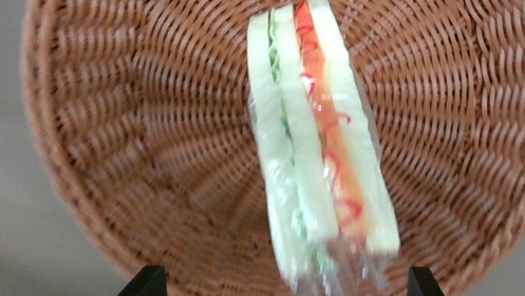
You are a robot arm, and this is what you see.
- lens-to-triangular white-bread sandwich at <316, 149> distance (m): 0.173
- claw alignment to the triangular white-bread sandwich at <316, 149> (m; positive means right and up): +0.010, +0.047
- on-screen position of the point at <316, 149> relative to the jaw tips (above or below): above
